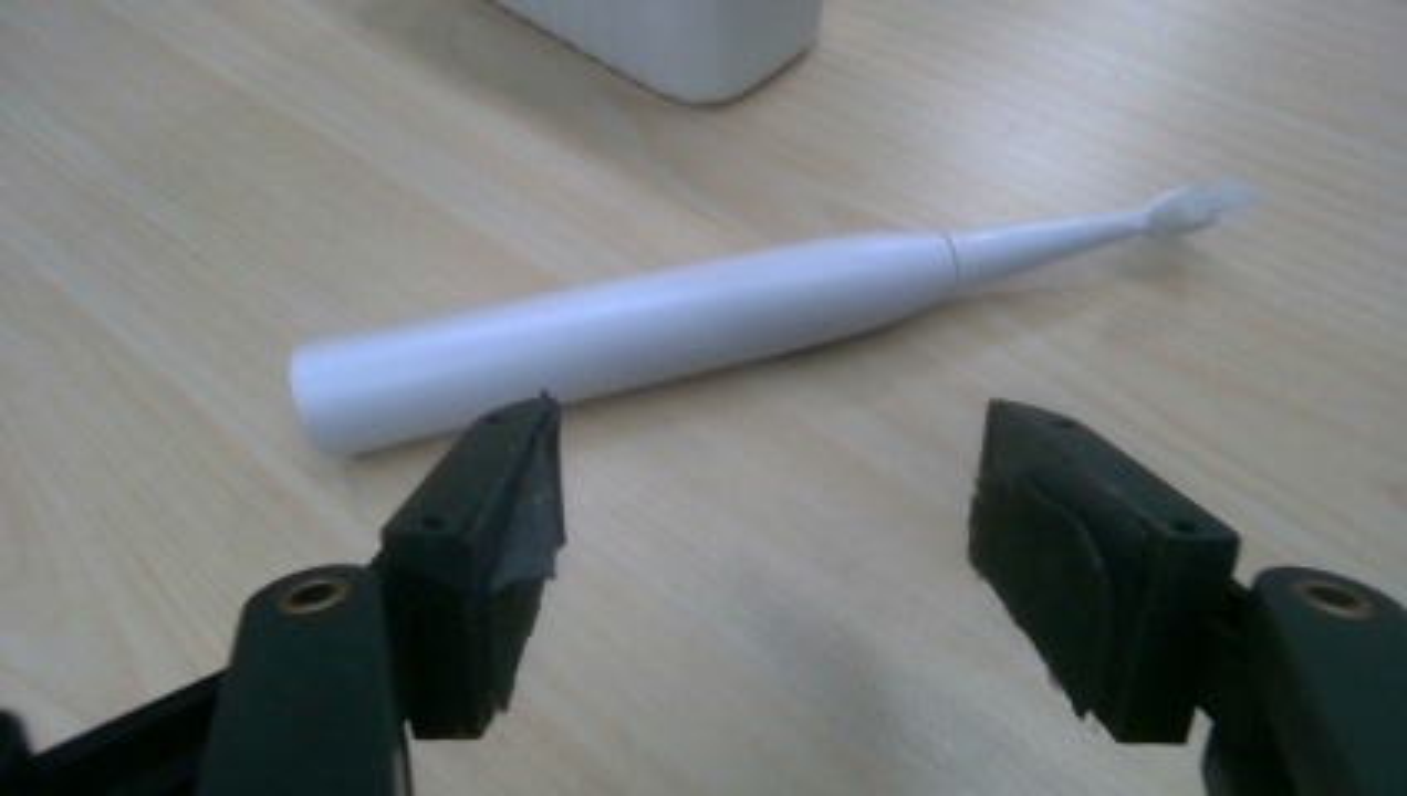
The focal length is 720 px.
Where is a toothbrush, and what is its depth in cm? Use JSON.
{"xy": [393, 386], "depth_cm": 15.6}
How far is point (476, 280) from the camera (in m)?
0.19
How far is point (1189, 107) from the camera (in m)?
0.23
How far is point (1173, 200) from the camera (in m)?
0.19
